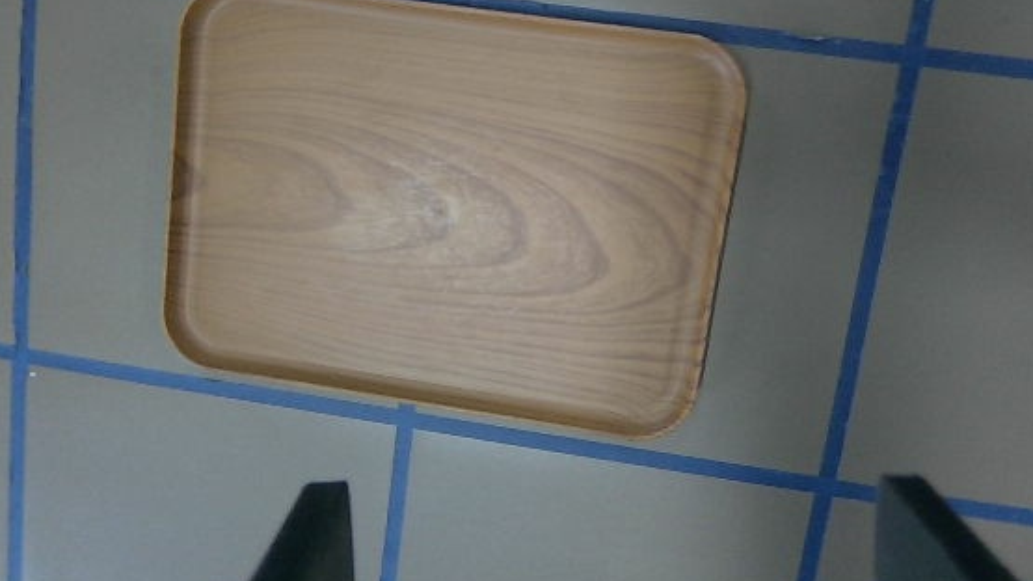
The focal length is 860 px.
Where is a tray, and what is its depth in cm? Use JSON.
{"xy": [443, 205], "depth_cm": 48.3}
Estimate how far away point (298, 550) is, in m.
0.123
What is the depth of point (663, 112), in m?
0.461
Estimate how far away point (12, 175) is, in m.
0.511
